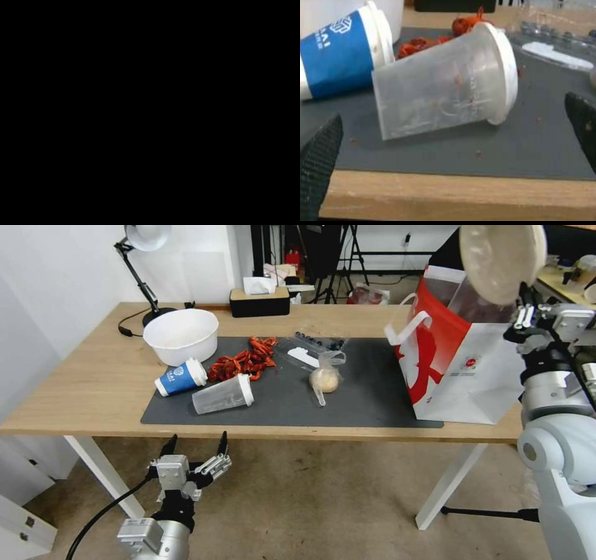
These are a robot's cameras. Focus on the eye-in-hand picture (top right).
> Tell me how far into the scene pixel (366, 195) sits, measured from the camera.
Approximately 23.5 cm.
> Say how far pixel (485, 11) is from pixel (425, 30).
Approximately 23.3 cm.
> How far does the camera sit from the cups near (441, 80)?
Approximately 26.9 cm.
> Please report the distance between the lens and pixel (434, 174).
Approximately 25.9 cm.
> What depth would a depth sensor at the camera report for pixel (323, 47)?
Approximately 31.7 cm.
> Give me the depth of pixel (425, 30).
Approximately 59.0 cm.
